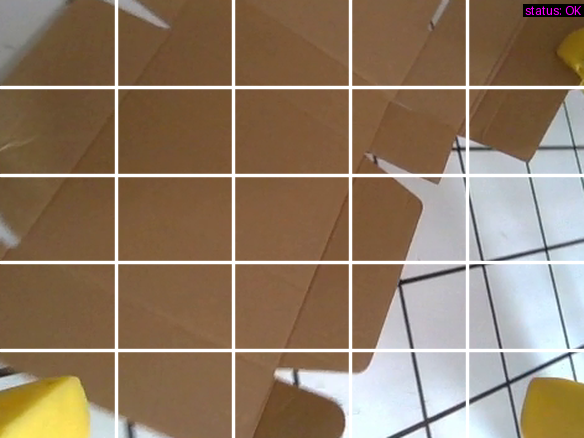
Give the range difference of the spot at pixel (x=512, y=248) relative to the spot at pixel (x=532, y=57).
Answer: ~11.2 centimetres.
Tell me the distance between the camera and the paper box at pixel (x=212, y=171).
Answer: ~28.8 centimetres.
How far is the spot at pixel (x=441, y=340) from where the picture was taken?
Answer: ~36.6 centimetres.
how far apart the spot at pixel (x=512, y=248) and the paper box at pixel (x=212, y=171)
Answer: ~29.1 centimetres.
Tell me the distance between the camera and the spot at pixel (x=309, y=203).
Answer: ~31.9 centimetres.
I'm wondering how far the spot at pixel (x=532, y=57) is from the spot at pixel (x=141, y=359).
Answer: ~30.7 centimetres.
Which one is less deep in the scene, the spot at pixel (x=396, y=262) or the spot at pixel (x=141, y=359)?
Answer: The spot at pixel (x=141, y=359).
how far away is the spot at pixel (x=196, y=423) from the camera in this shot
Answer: ~25.8 centimetres.
